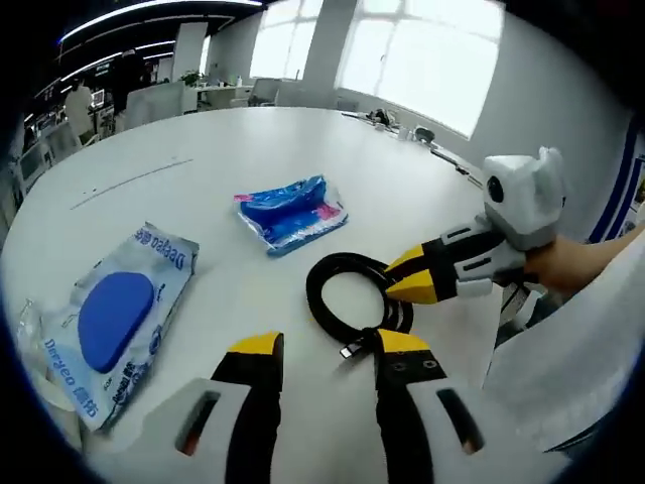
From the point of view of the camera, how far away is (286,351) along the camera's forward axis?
146mm

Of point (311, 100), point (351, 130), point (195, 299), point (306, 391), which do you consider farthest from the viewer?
point (311, 100)

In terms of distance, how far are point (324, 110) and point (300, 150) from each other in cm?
93.0

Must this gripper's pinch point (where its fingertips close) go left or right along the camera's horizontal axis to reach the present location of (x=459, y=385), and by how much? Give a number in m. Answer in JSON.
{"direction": "right", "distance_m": 0.049}

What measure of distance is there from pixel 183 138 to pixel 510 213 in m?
0.669

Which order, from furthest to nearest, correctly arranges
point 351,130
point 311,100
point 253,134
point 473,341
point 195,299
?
point 311,100
point 351,130
point 253,134
point 473,341
point 195,299

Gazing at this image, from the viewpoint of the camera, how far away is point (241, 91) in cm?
240.4

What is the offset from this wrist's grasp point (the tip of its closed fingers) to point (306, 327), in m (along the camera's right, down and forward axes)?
(-0.016, 0.022, 0.042)

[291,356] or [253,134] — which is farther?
[253,134]

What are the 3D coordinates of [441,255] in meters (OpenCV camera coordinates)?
(0.103, 0.014, 0.176)

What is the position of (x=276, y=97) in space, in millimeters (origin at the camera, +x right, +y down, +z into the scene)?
(-707, -1910, 2330)

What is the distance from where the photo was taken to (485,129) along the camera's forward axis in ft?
4.529

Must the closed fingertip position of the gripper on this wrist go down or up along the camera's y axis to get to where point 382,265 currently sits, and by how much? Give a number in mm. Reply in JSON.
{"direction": "up", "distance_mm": 22}

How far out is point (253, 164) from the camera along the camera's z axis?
36.5 centimetres

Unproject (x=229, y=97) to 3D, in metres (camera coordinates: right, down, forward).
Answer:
(-1.513, -2.154, 2.424)

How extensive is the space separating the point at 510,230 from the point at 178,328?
283 millimetres

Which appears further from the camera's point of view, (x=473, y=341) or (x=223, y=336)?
(x=473, y=341)

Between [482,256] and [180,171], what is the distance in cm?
44.8

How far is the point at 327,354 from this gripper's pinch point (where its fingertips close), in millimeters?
49

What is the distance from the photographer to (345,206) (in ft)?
1.052

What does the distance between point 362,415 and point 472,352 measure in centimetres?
14.1

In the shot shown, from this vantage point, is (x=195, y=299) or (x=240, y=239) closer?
(x=195, y=299)

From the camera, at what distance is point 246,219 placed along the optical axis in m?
0.210

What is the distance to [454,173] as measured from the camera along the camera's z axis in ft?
2.433

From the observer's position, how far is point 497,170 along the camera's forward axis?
0.122 meters

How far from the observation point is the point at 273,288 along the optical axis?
18.7cm

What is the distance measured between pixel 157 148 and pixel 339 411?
1.995ft
